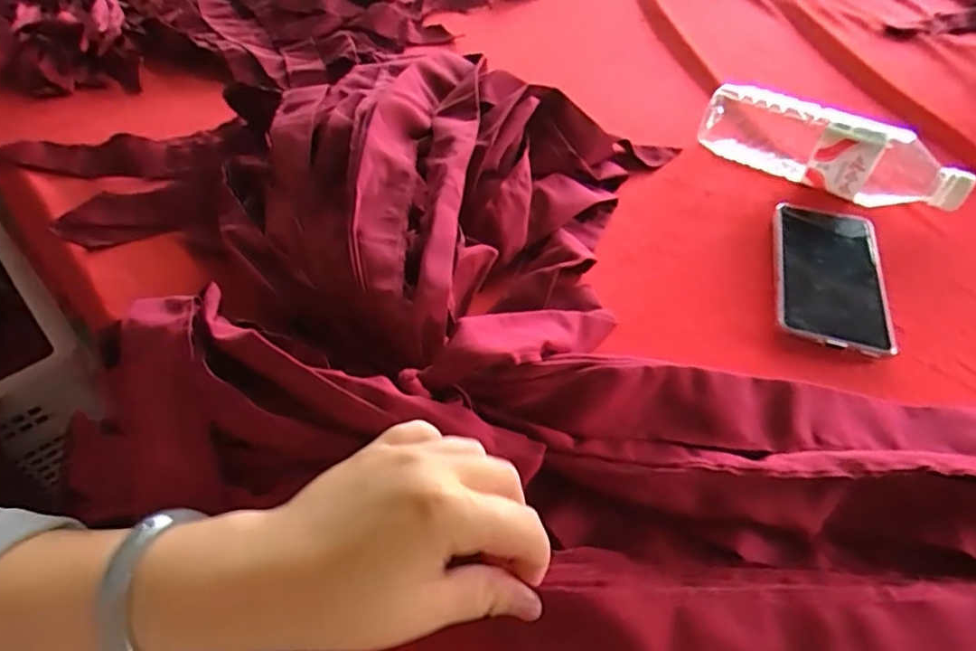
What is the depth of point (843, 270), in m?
0.45
